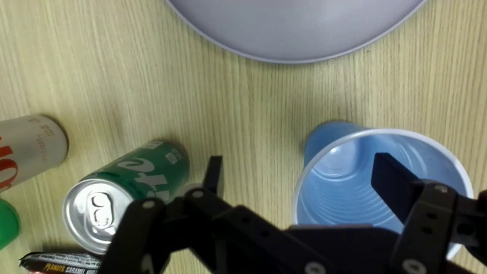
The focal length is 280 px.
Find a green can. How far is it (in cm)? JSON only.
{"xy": [147, 173], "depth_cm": 20.3}
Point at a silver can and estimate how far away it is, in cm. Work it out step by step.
Position in the image: (32, 137)
Endpoints: (33, 115), (33, 176)
Apparent size = 176 − 115 = 61 px
Physical size ≈ 5.8 cm
Distance = focal length × physical size / apparent size = 280 × 5.8 / 61 = 26.6 cm
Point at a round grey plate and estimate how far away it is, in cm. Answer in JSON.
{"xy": [290, 31], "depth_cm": 23.9}
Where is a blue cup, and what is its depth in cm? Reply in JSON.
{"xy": [337, 199], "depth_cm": 24.1}
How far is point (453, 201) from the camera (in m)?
0.11
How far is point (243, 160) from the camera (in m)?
0.27
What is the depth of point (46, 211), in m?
0.31
